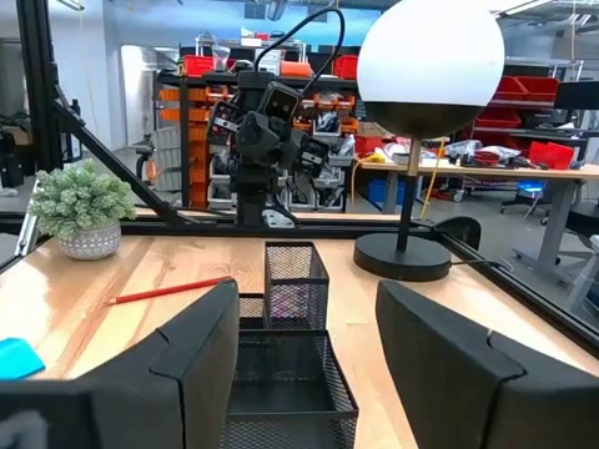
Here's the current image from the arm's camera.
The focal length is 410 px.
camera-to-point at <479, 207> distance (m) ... 4.43
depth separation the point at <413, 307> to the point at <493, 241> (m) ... 3.29
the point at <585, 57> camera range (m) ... 5.20
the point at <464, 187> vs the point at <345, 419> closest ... point at <345, 419>
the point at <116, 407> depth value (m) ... 0.04
